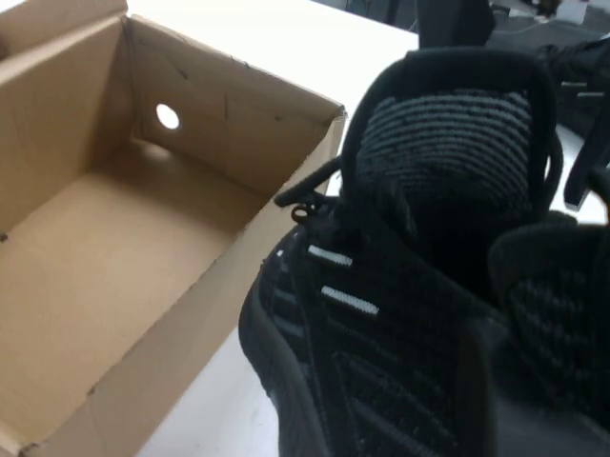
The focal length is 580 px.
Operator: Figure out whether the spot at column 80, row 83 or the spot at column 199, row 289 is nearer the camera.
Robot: Should be the spot at column 199, row 289.
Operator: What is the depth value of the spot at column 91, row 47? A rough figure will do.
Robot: The spot at column 91, row 47 sits about 46 centimeters away.
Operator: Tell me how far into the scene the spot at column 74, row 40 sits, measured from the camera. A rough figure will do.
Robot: 45 centimeters.
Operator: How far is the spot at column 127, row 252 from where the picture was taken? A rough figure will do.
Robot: Somewhere near 47 centimeters.
